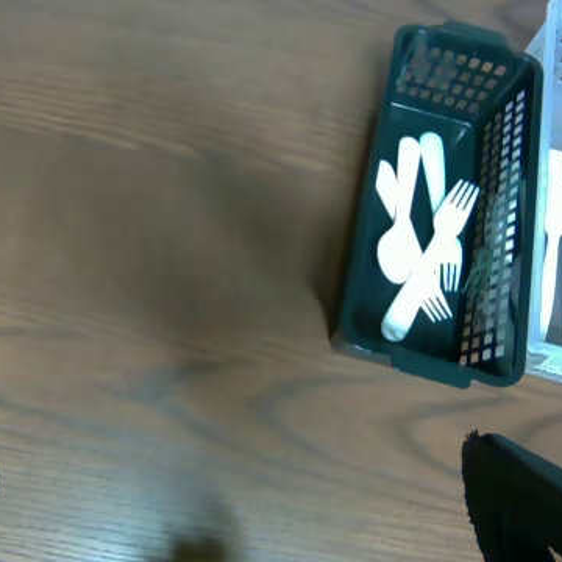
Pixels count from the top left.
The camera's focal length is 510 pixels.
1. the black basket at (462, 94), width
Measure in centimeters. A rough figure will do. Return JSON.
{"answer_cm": 13}
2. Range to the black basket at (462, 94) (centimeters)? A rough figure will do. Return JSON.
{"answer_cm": 47}
